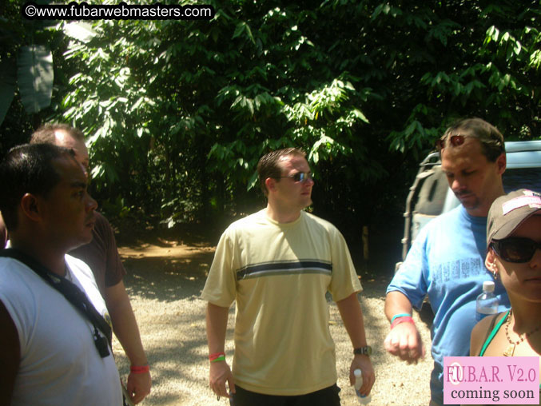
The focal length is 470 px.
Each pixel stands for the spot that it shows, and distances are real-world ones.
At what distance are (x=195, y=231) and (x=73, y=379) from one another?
1202 centimetres

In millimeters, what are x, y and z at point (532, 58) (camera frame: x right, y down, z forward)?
(3479, -1914, 6195)

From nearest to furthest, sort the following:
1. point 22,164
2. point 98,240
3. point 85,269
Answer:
point 22,164 → point 85,269 → point 98,240

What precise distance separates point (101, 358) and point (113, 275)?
0.82 m

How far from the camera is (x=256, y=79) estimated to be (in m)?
7.34

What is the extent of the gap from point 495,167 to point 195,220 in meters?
11.8

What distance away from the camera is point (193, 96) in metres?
8.05

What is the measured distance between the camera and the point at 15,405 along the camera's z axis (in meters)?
1.35

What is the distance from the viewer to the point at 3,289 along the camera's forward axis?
4.29 feet

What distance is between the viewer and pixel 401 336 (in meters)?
1.83

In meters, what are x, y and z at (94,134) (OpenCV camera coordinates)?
(-2.59, -1.01, 6.87)

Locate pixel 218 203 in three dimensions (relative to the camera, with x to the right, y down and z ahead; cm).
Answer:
(-108, 1, 975)

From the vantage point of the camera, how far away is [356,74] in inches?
295

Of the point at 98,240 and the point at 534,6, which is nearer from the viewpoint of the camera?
the point at 98,240

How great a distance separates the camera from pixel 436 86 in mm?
6852

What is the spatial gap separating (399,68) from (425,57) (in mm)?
894

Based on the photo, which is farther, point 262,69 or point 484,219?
point 262,69

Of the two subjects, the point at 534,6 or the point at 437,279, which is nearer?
the point at 437,279

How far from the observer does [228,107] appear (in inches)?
302

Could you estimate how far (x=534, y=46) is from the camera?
6328 millimetres

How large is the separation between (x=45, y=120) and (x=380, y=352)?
21.5 ft

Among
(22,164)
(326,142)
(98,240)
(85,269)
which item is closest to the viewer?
(22,164)

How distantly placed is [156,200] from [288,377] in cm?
1283
